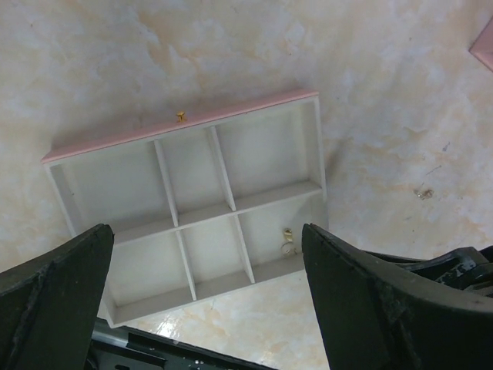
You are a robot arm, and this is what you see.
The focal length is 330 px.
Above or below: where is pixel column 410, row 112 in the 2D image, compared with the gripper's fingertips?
above

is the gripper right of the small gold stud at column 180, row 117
yes

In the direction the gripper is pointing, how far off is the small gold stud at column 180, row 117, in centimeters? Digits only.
13

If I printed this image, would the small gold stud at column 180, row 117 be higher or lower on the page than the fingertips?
higher

